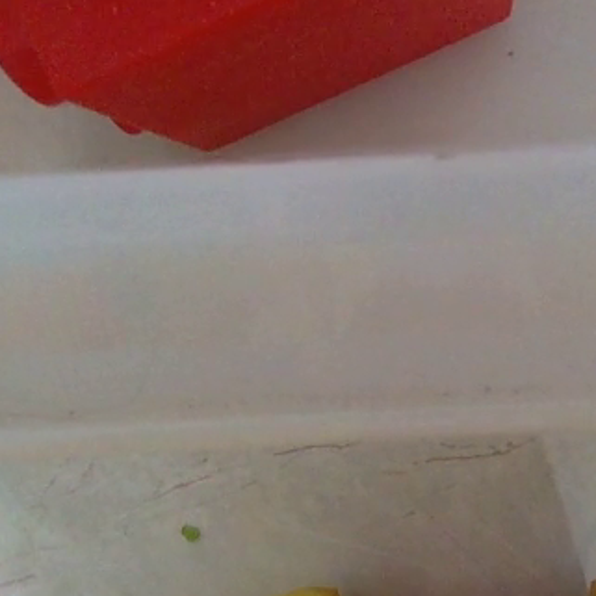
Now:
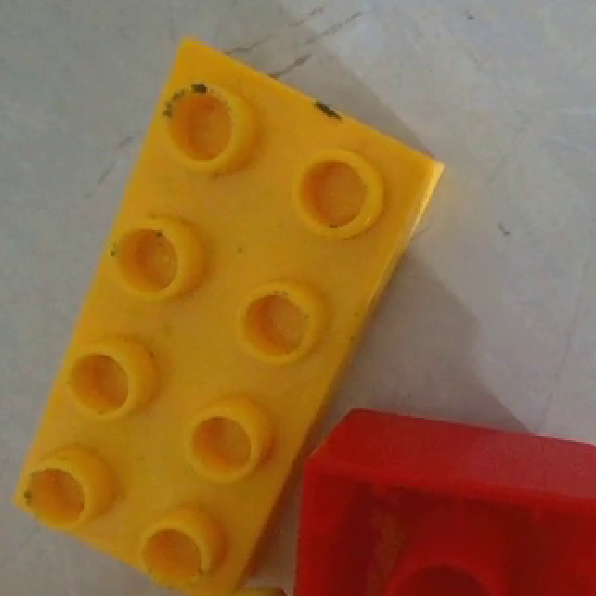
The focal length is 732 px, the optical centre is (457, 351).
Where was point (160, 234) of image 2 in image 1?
out of view
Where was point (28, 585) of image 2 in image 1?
out of view
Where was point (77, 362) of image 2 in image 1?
out of view
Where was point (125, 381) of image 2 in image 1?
out of view
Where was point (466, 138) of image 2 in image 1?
out of view
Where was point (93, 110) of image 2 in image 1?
out of view
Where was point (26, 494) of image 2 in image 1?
out of view
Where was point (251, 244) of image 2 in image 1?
out of view
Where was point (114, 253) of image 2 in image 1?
out of view
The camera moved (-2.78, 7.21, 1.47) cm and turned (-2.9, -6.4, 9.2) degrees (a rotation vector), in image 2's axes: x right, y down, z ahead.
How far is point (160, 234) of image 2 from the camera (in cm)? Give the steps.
Same point in image 1: out of view, so can't triangulate
Depth by eye ≈ 8.3 cm
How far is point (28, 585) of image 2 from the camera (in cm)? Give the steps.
Same point in image 1: out of view, so can't triangulate
Depth by eye ≈ 10.7 cm
